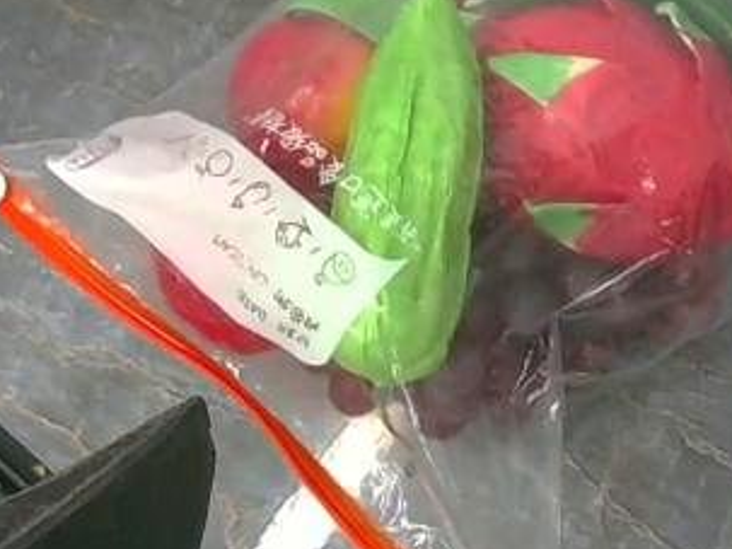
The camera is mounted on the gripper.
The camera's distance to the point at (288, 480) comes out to 41.1 centimeters.
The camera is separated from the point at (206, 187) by 30.6 centimeters.
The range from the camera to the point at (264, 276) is 30.2 centimeters.
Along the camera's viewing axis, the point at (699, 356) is 36.4 centimeters out.
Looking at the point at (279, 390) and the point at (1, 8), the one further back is the point at (1, 8).
